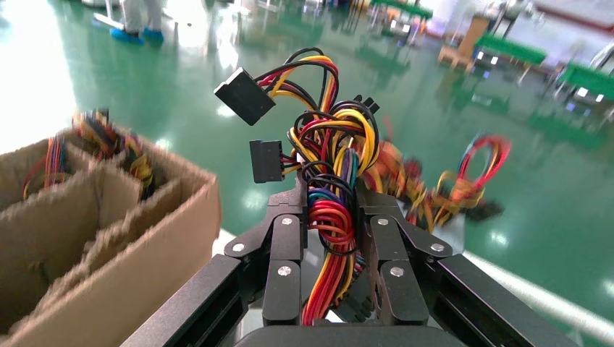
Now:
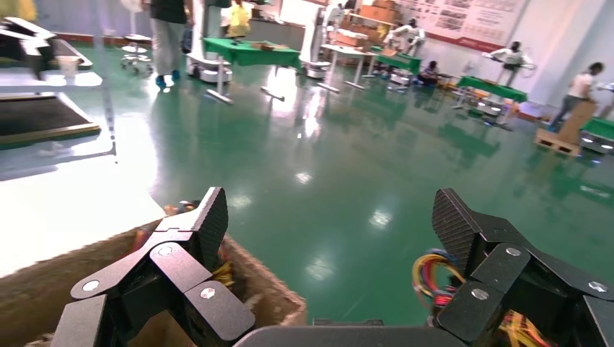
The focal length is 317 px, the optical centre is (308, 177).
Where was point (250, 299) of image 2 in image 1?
[169, 182]
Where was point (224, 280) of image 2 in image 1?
[143, 173]
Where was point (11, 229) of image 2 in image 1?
out of view
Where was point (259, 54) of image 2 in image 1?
out of view
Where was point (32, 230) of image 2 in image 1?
out of view
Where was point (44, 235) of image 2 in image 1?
out of view
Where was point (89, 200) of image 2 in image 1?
out of view
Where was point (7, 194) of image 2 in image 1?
out of view
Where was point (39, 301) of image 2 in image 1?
out of view
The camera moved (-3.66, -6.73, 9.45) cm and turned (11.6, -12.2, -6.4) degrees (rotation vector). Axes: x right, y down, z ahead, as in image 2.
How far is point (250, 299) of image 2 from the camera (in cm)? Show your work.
Match in image 1: (169, 182)
Lens distortion: small
Corrected for the turn = (169, 182) rotated by (-11.6, 12.2, 6.4) degrees = (239, 234)
Parallax in y = 234 - 299 = -65 px
Pixels from centre = 234 - 177 = 57 px
Depth = (focal length × move down - pixels from centre × move ahead) / parallax = (317 × (-6.73) - 57 × 9.45) / (-65) = (-2133.41 - 538.65) / (-65) = -2672.06 / (-65) = 41.1 cm
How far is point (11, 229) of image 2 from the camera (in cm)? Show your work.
Match in image 1: out of view, so can't triangulate
Estimated depth ≈ 70.3 cm
